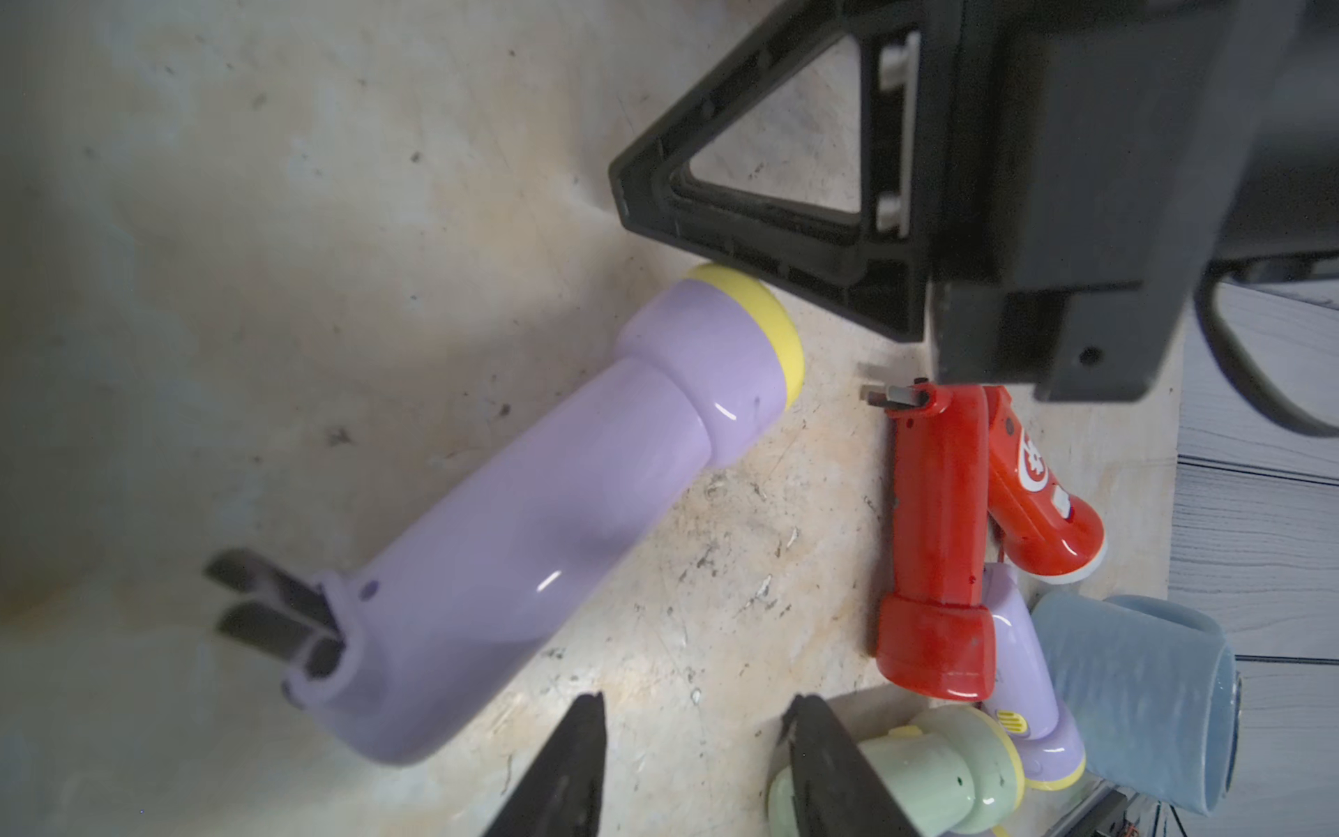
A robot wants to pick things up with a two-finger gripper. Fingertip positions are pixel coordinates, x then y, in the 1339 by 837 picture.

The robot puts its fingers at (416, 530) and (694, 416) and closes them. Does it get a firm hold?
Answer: No

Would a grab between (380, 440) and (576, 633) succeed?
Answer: Yes

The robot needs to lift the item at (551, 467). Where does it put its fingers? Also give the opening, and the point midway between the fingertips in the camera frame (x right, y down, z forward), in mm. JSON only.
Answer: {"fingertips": [[465, 335], [665, 561]], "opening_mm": 76, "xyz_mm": [-27, 5, 119]}

